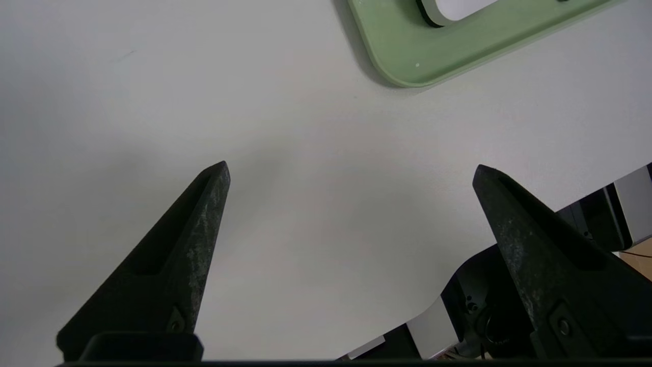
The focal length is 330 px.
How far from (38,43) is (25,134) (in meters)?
0.06

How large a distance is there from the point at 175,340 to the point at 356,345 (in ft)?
0.73

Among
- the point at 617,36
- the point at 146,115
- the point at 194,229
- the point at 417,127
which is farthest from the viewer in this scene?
the point at 617,36

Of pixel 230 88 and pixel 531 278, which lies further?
pixel 230 88

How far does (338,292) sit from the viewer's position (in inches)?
9.89

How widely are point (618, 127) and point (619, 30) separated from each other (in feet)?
0.26

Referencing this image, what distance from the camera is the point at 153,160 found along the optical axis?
0.716ft

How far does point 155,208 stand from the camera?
0.22m

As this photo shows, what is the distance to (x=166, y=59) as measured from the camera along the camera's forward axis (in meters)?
0.21

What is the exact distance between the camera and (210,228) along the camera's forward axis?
4.10 inches

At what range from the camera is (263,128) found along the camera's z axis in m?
0.23

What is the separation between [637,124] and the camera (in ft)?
0.93

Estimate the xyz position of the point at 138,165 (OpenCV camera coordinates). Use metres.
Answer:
(-0.124, -0.013, 0.217)

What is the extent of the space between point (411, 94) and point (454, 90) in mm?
35

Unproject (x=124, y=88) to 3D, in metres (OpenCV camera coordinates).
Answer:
(-0.130, -0.063, 0.210)

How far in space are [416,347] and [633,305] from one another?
34.0 cm

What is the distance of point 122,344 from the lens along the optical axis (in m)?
0.06

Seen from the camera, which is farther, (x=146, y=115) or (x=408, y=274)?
(x=408, y=274)

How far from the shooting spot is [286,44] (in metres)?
0.23

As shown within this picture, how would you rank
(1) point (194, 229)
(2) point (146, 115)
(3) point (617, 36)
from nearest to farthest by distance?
(1) point (194, 229), (2) point (146, 115), (3) point (617, 36)

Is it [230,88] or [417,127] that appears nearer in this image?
[230,88]

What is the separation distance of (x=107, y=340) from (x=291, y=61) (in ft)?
0.67

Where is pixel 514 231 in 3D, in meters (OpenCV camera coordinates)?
(0.057, 0.014, 0.098)
